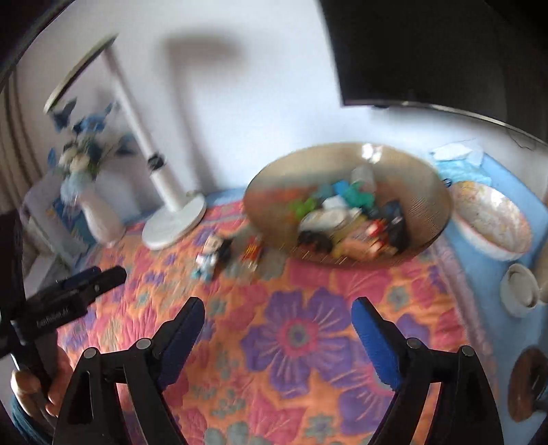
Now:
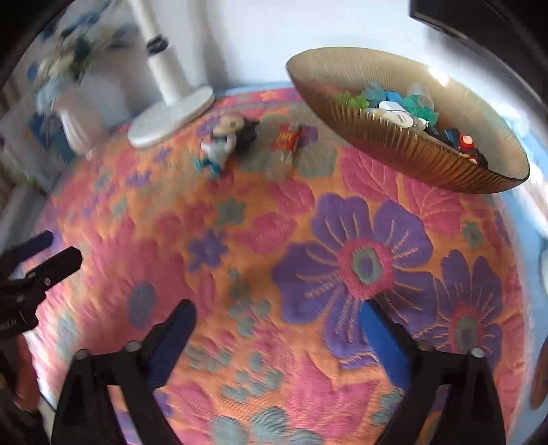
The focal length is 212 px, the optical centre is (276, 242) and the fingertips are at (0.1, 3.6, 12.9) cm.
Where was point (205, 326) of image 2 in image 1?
[203, 374]
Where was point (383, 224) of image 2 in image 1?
[314, 305]
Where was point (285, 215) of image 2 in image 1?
[249, 307]
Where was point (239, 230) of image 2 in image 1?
[222, 318]
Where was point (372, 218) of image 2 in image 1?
[306, 303]
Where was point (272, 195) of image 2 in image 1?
[241, 295]
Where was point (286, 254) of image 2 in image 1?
[249, 331]
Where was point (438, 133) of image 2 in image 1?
[377, 211]
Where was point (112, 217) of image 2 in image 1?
[138, 304]
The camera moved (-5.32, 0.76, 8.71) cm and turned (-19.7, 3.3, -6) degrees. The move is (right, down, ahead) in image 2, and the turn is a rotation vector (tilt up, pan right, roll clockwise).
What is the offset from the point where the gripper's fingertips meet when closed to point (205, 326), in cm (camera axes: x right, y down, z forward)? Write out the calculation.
Same point in image 1: (203, 374)
Lens distortion: too large to triangulate
Depth by eye ≈ 12.0 cm
Right of the camera ≈ -4.4 cm
Down from the camera ≈ 5.3 cm
Offset = (right, down, depth) - fingertips = (-4.4, 5.3, 12.0) - (0.1, 3.6, 12.9) = (-4.5, 1.7, -0.9) cm
Between the fingers? maybe
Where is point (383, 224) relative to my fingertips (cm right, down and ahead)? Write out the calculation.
Same point in image 1: (314, 305)
Lens distortion: too large to triangulate
Depth by eye ≈ 13.7 cm
Right of the camera ≈ 7.7 cm
Down from the camera ≈ -1.3 cm
Offset = (right, down, depth) - fingertips = (7.7, -1.3, 13.7) - (0.1, 3.6, 12.9) = (7.6, -4.9, 0.8) cm
Between the fingers? no
